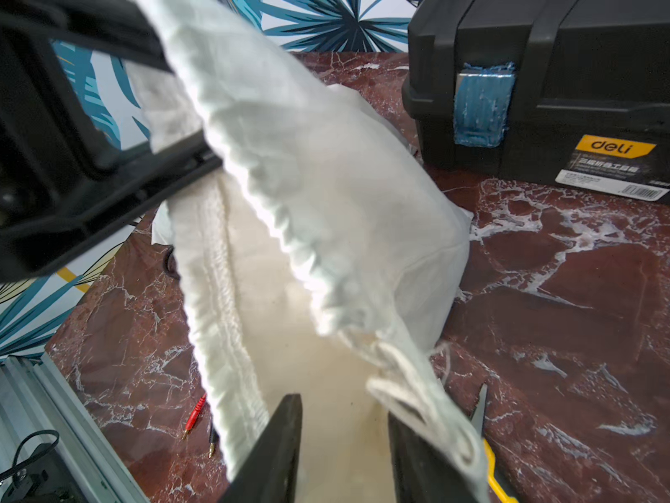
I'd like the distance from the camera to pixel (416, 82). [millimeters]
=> Roughly 280 millimeters from the viewpoint.
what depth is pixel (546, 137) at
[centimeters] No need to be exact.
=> Roughly 26 centimeters.
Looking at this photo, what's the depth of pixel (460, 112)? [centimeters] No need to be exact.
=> 27 centimeters from the camera.
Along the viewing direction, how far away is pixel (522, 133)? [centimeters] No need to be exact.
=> Somewhere near 27 centimeters.
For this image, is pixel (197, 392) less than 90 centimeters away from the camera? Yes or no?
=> yes
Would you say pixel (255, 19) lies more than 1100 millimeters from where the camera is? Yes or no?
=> no
